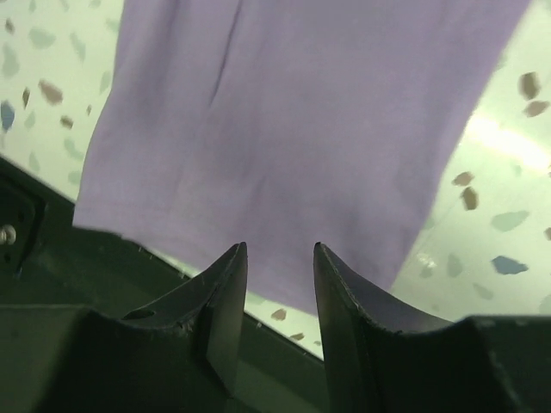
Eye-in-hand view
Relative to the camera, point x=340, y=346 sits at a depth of 8cm.
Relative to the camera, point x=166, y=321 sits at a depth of 7cm.
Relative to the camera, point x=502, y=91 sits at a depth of 18cm.
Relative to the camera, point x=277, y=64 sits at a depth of 20cm.
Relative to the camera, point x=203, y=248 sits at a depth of 24cm.
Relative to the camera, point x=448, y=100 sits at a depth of 19cm.
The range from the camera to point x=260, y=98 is 21cm.
